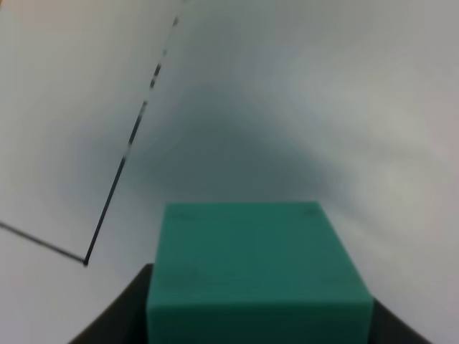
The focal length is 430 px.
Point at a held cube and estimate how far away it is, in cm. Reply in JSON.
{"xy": [251, 272], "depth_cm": 9.9}
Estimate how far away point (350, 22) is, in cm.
21.9
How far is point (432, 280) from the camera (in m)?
0.232
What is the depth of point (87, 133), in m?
0.239
